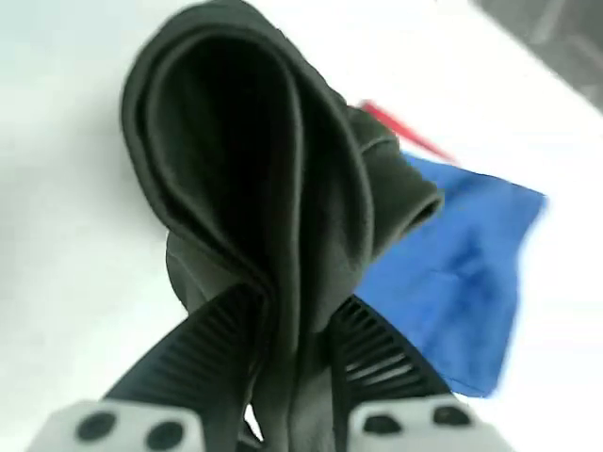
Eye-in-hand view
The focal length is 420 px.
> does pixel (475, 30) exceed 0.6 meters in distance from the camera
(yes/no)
No.
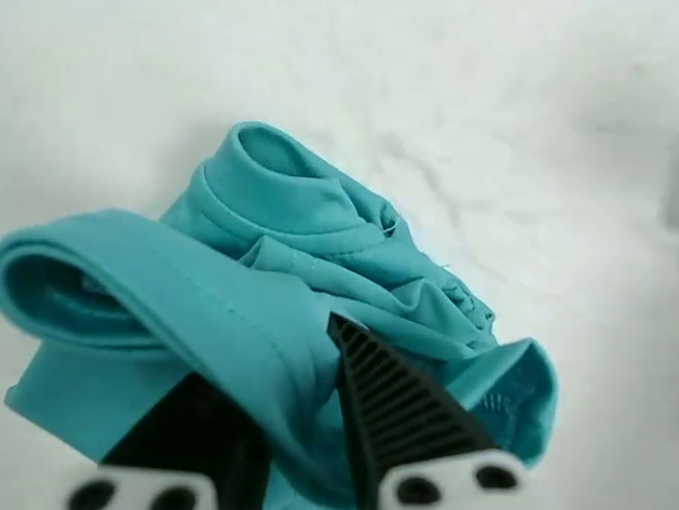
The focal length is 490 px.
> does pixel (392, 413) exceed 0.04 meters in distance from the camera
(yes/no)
Yes.
